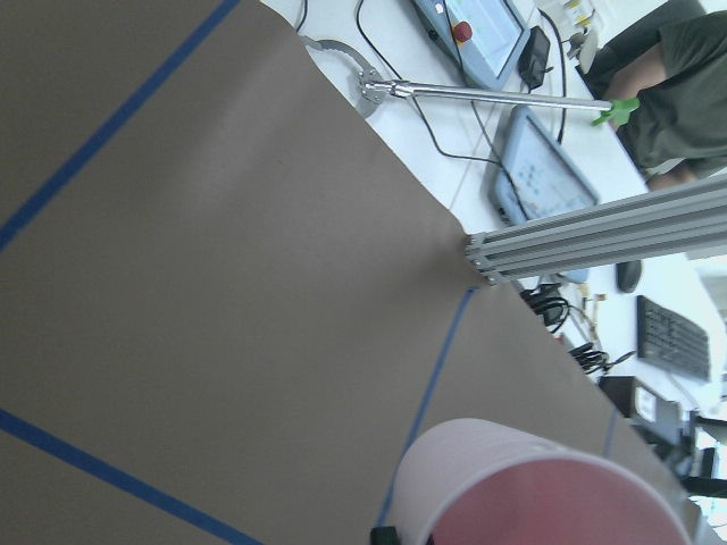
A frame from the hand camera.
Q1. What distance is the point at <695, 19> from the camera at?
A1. Its depth is about 140.3 centimetres.

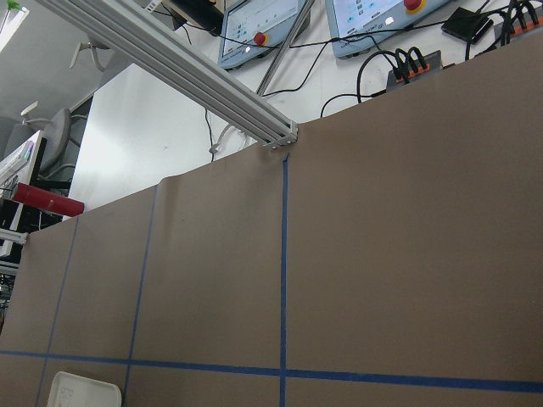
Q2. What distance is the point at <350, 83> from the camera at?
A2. Its depth is about 78.2 centimetres.

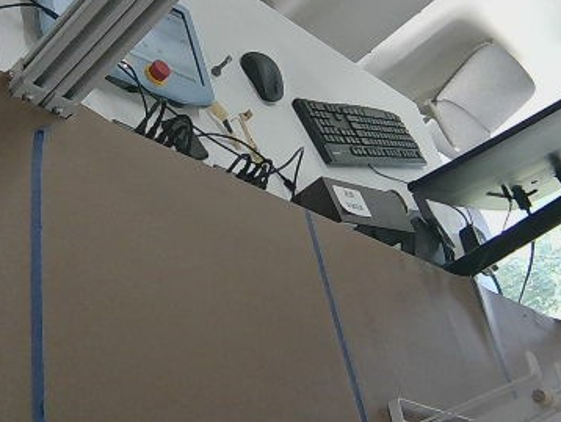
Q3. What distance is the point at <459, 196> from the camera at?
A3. Its depth is about 126.0 centimetres.

